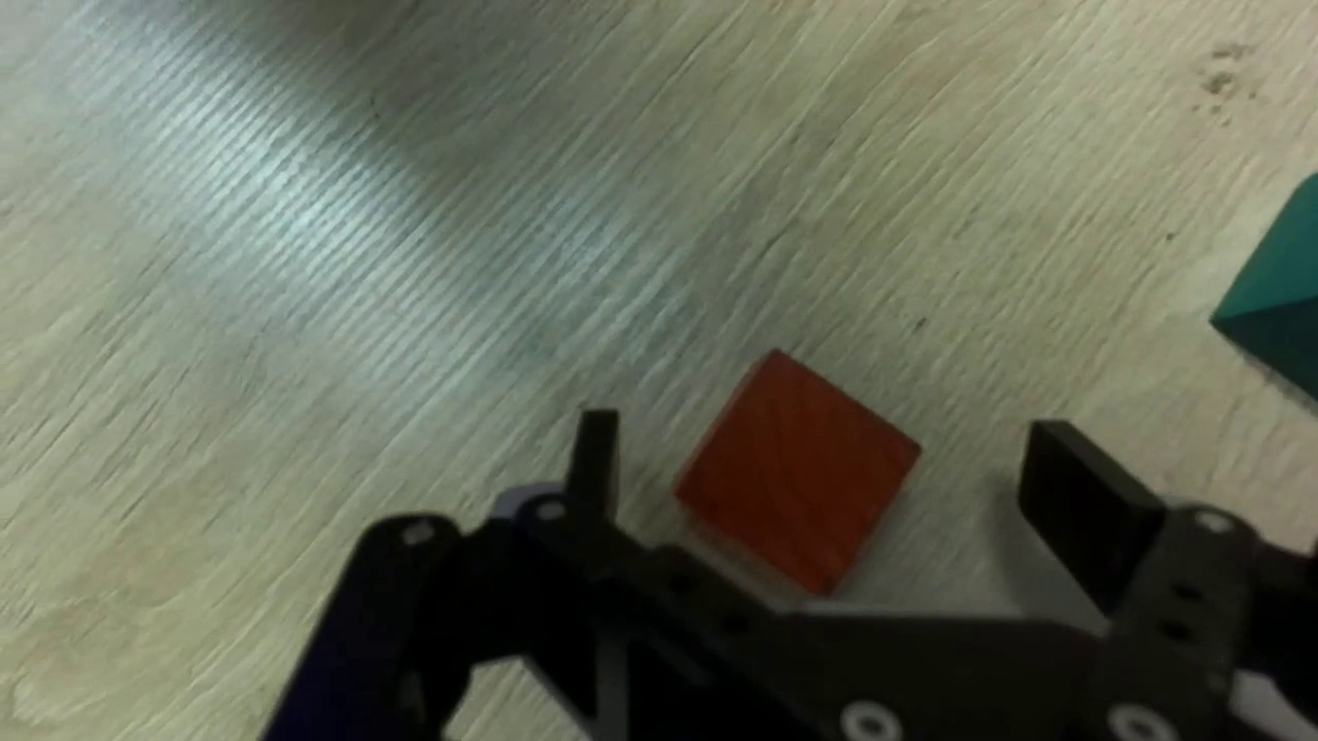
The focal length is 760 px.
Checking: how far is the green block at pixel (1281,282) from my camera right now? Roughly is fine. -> Approx. 19cm
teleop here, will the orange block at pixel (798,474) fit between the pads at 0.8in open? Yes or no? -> No
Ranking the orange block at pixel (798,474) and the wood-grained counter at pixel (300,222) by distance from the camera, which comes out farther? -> The wood-grained counter
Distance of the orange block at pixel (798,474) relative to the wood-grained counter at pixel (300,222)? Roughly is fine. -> Approx. 15cm
